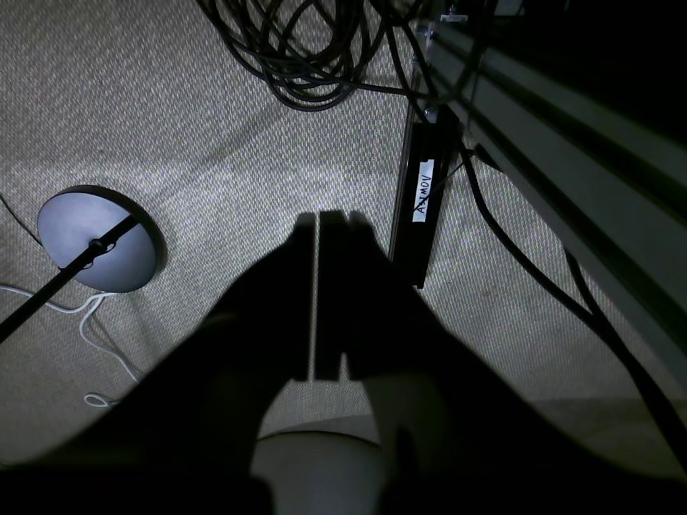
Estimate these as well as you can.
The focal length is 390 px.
labelled black bar (x, y): (421, 207)
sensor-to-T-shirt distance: Not found
camera range to the surface at (139, 59): 818 mm
